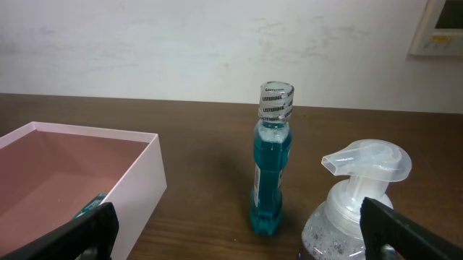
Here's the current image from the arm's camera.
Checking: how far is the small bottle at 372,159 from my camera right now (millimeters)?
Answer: The small bottle at 372,159 has a depth from the camera of 139 mm.
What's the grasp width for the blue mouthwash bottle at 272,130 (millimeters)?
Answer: The blue mouthwash bottle at 272,130 measures 32 mm across.
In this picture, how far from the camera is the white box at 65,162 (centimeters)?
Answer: The camera sees the white box at 65,162 at a depth of 36.0 cm.
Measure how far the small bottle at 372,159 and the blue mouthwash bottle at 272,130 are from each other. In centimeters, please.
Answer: The blue mouthwash bottle at 272,130 lies at a distance from the small bottle at 372,159 of about 9.2 cm.
